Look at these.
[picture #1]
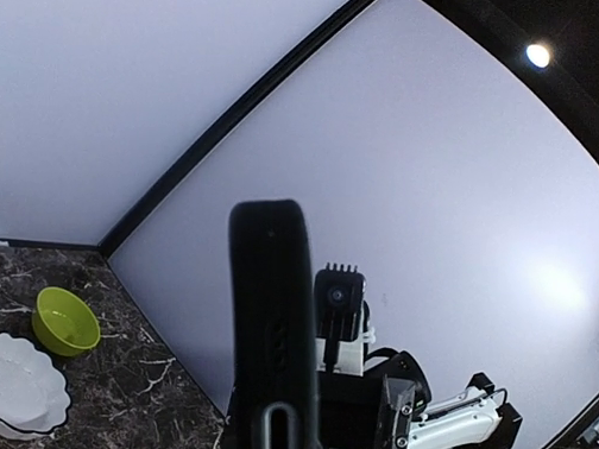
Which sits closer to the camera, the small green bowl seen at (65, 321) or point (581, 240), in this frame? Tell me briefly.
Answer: The small green bowl seen at (65, 321) is closer to the camera.
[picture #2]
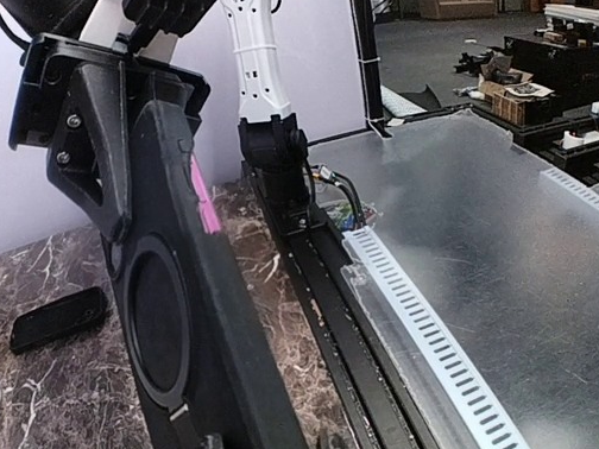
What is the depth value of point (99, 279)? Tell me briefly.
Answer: Its depth is about 55.0 centimetres.
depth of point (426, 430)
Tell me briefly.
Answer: 29.8 centimetres, roughly.
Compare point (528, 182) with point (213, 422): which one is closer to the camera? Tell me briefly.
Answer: Point (213, 422) is closest.
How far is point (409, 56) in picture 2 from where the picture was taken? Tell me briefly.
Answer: It's 459.3 centimetres away.
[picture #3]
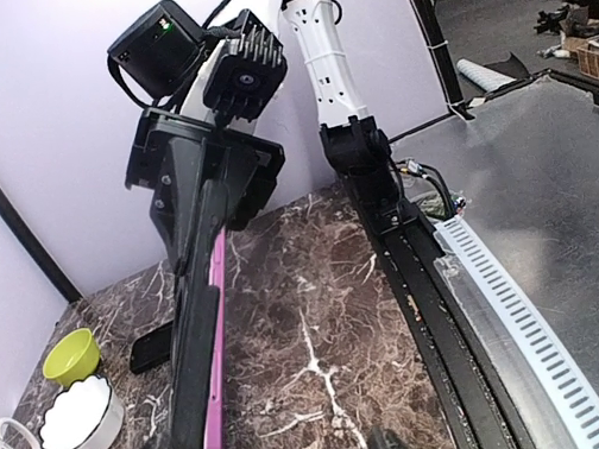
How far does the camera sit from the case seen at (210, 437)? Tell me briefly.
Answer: Somewhere near 12.3 centimetres.
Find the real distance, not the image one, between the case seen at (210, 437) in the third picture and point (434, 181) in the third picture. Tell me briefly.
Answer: About 54.9 centimetres apart.
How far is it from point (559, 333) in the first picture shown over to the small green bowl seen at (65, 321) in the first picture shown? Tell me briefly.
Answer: Best guess: 91.8 centimetres.
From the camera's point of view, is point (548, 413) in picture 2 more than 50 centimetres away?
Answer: no
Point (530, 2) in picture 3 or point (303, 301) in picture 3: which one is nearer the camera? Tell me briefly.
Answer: The nearer one is point (303, 301) in picture 3.
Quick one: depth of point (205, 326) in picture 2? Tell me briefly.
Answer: 9.7 centimetres from the camera.
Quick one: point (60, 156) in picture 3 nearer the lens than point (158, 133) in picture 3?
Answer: no
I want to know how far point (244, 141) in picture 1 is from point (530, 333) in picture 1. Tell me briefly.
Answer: The distance is about 73.3 centimetres.
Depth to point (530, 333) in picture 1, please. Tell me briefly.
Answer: Looks like 72.2 centimetres.
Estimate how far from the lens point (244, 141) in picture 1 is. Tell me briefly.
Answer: The camera is 88.1 centimetres from point (244, 141) in picture 1.
